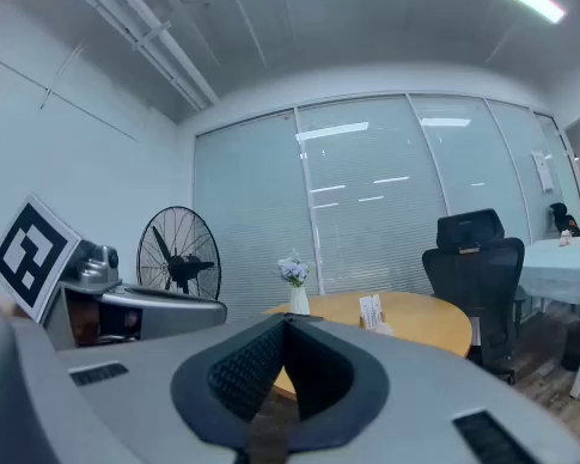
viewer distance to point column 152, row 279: 1.00 m
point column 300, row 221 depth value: 1.39 m
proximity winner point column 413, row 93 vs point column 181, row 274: point column 181, row 274
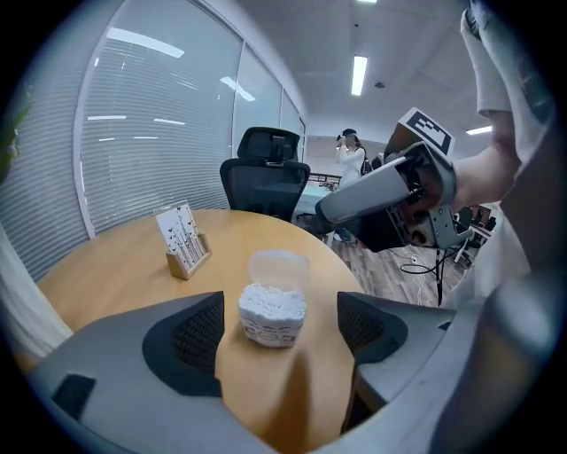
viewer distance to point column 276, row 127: 1.74 m
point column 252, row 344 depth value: 0.14 m
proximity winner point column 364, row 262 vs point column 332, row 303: point column 332, row 303
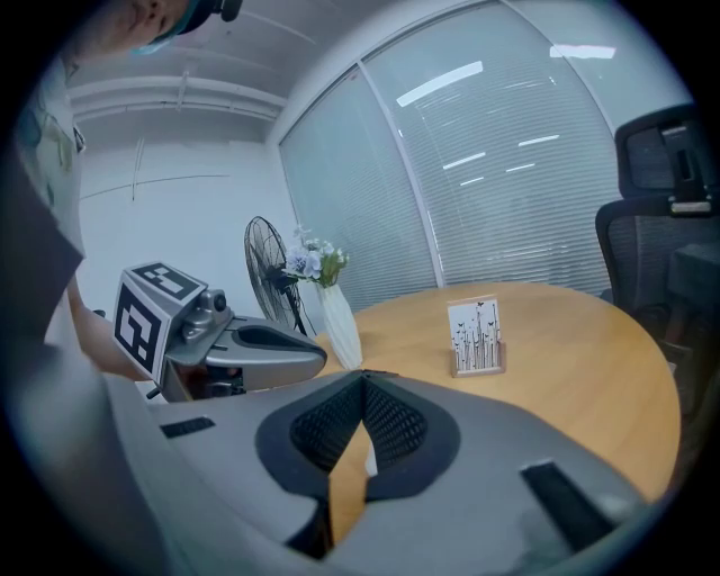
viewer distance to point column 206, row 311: 0.12 m
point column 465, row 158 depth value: 0.62 m
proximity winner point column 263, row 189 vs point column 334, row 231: point column 334, row 231
